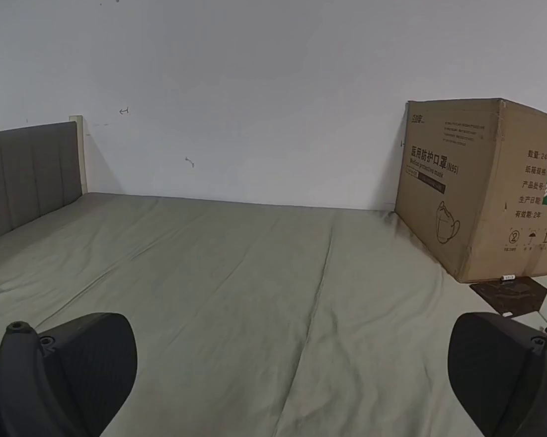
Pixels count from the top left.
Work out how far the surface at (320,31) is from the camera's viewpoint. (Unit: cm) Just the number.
94.3
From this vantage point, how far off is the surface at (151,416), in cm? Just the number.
31.1
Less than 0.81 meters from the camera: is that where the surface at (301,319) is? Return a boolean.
true
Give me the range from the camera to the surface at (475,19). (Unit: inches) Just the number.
32.8
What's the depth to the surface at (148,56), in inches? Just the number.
39.7
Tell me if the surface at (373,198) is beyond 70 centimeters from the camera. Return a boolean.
true
